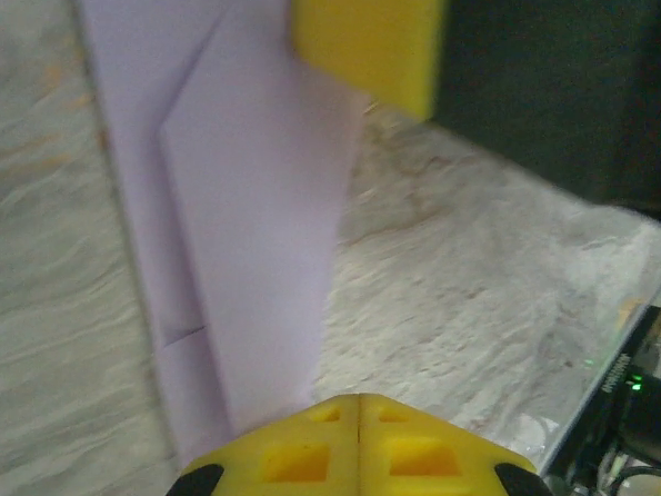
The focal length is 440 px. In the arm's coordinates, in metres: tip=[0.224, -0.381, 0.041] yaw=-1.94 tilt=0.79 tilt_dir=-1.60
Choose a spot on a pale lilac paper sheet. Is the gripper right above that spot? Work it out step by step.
Pale lilac paper sheet: at (234, 138)
Going straight down, the gripper lands at: (285, 377)
Gap right in the picture: about -0.012 m
Gap up in the picture: about 0.059 m
Picture right, in the arm's axes = (cos(yaw), sin(yaw)) = (cos(-1.94), sin(-1.94)) = (-0.361, -0.933)
Picture up, in the arm's axes = (-sin(yaw), cos(yaw)) = (0.933, -0.361)
Move = gap right * picture right + gap up * picture up = -0.012 * (-0.361, -0.933) + 0.059 * (0.933, -0.361) = (0.059, -0.010) m
Goal = tip + move = (0.224, -0.381) + (0.059, -0.010) = (0.283, -0.391) m
Length of the move = sqrt(0.059^2 + (-0.010)^2) = 0.060 m
Lined up (within 0.02 m)? 0.060 >= 0.02, so no
